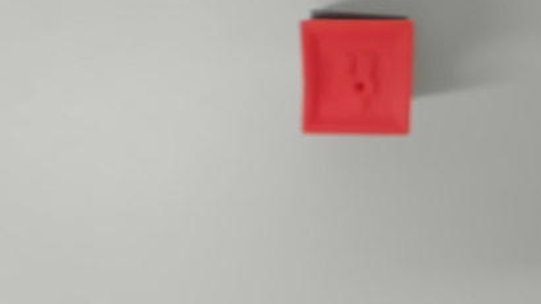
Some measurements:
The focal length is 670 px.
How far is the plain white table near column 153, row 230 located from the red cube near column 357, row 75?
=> 20.6 centimeters
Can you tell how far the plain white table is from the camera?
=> 46.0 centimeters
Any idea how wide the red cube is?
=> 5.3 centimeters
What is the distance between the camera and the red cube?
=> 32.9 centimeters
